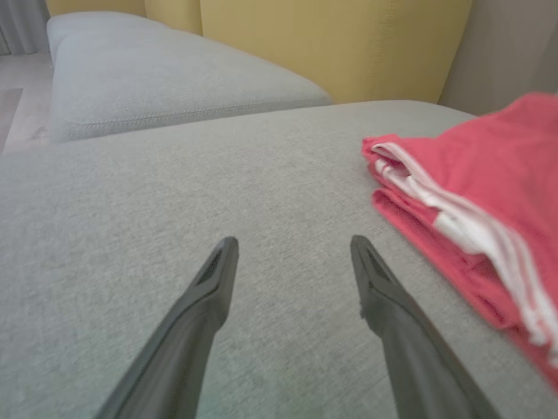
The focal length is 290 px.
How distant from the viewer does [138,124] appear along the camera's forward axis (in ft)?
1.544

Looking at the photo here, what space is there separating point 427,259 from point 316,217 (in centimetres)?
7.3

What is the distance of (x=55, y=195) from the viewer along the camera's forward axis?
0.193 meters

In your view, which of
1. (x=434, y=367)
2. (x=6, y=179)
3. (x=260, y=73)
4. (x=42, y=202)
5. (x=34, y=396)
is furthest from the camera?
(x=260, y=73)

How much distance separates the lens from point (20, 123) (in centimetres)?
126.0

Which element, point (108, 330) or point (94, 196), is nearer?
point (108, 330)

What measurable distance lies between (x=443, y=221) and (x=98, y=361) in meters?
0.185

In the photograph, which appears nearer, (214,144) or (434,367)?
(434,367)

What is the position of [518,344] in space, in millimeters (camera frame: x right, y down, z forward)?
(119, 67, 129)

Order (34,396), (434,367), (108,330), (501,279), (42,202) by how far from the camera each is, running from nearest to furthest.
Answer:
(434,367) → (34,396) → (108,330) → (501,279) → (42,202)

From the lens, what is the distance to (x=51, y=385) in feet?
0.330

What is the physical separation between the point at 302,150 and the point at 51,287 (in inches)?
8.33

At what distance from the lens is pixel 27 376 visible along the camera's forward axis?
102 mm

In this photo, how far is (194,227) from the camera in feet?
0.567

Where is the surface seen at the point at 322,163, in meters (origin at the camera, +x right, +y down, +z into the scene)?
(0.039, -0.041, 0.253)

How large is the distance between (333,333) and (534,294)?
0.106 metres

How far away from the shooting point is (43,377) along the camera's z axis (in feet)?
0.335

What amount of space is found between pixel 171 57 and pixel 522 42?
0.832m

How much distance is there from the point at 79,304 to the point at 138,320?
0.029 m

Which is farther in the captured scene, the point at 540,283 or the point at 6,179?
the point at 6,179

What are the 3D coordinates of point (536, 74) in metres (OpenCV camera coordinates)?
(0.581, -0.306, 0.603)

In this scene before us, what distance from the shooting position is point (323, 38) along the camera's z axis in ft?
2.363

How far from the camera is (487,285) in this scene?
144mm
